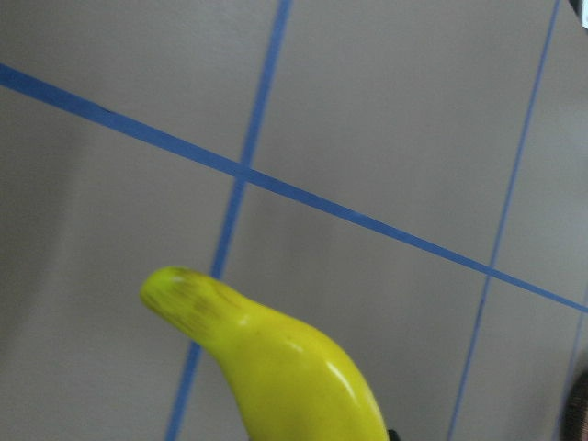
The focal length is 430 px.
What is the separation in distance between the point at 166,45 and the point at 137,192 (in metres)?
0.09

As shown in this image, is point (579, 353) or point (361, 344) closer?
point (361, 344)

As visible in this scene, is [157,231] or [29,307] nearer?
[29,307]

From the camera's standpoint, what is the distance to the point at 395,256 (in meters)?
0.41

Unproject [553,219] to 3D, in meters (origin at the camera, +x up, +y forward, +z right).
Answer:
(0.005, 0.627, 0.382)

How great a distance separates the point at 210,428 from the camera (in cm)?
31.2

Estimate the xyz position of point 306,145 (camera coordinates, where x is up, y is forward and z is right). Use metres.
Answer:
(0.059, 0.329, 0.010)

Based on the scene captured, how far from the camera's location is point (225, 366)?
13.0 cm

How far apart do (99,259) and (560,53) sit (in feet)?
2.03

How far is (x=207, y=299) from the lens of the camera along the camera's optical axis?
0.13 m

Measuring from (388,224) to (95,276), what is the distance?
257 mm

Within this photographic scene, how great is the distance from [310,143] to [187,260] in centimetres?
12.9

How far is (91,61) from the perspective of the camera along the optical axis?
23.2 centimetres

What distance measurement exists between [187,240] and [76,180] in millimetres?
76

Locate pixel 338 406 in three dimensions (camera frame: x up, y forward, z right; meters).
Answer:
(-0.050, 0.116, 0.012)

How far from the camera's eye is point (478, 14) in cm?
44.2

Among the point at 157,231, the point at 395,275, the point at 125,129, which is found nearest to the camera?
the point at 125,129

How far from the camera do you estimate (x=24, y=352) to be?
0.23 meters

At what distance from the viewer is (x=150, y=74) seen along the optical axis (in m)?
0.25

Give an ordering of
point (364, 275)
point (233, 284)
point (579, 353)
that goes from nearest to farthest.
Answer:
point (233, 284) < point (364, 275) < point (579, 353)

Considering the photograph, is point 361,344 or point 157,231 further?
point 361,344

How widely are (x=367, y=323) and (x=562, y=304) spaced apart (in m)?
0.47

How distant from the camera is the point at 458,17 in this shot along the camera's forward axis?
1.386ft
